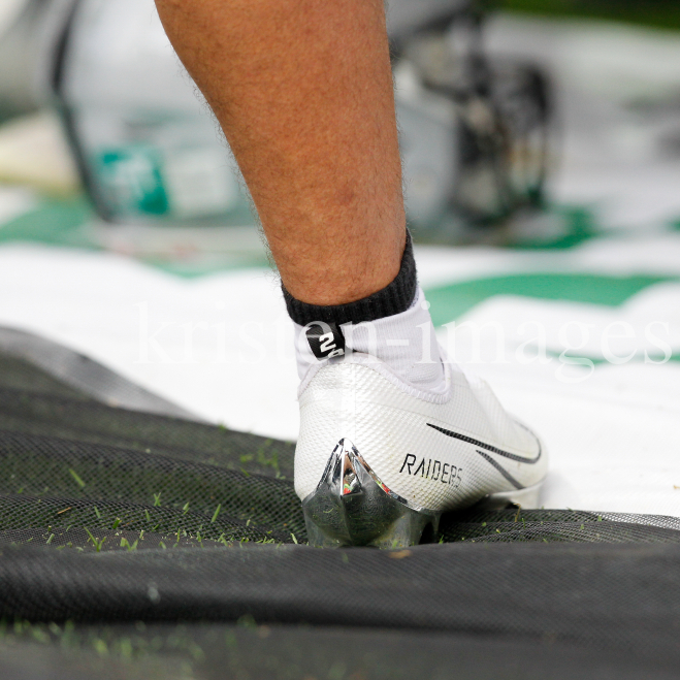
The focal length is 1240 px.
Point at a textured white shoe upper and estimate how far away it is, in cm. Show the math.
Position in the image: (413, 423)
Opposite edges: (301, 384), (545, 473)
Apparent span = √((545 − 301)² + (473 − 384)²) = 260 px
Physical span ≈ 15.8 cm
Depth = focal length × physical span ÷ apparent span = 1240 × 15.8 ÷ 260 = 75.4 cm
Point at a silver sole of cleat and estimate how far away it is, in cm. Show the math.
Position in the image: (361, 507)
Opposite edges: (316, 488), (434, 532)
Apparent span = √((434 − 316)² + (532 − 488)²) = 126 px
Physical span ≈ 7.5 cm
Depth = focal length × physical span ÷ apparent span = 1240 × 7.5 ÷ 126 = 73.8 cm
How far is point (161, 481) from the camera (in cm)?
84.1
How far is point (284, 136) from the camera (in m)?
0.68
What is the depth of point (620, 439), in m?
0.97
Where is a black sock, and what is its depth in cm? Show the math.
Position in the image: (364, 304)
Opposite edges: (291, 319), (416, 282)
Apparent span = √((416 − 291)² + (319 − 282)²) = 130 px
Physical span ≈ 7.8 cm
Depth = focal length × physical span ÷ apparent span = 1240 × 7.8 ÷ 130 = 74.4 cm
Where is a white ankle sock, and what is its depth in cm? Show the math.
Position in the image: (389, 347)
Opposite edges: (295, 345), (440, 348)
Apparent span = √((440 − 295)² + (348 − 345)²) = 145 px
Physical span ≈ 8.8 cm
Depth = focal length × physical span ÷ apparent span = 1240 × 8.8 ÷ 145 = 75.3 cm
